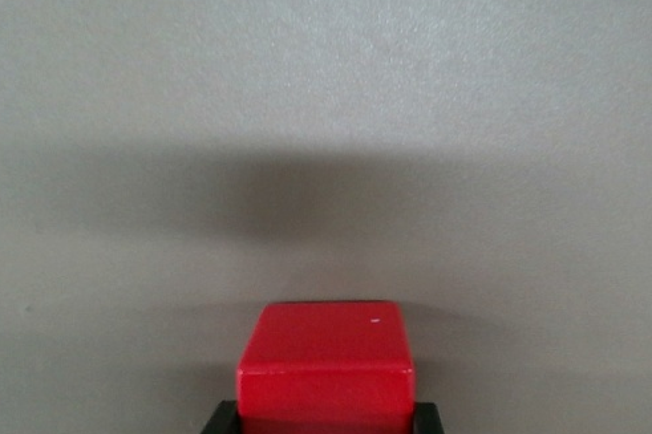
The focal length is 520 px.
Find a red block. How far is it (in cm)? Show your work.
Pixel: (326, 368)
Opposite edges: (239, 408), (413, 405)
Span in the image = sqrt((413 - 239)^2 + (408 - 405)^2) = 174 px
Physical span ≈ 5.0 cm
Distance = focal length * physical span / span in the image = 520 * 5.0 / 174 = 14.9 cm
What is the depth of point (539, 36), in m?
0.165
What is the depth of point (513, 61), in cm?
16.7
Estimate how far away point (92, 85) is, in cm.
16.6
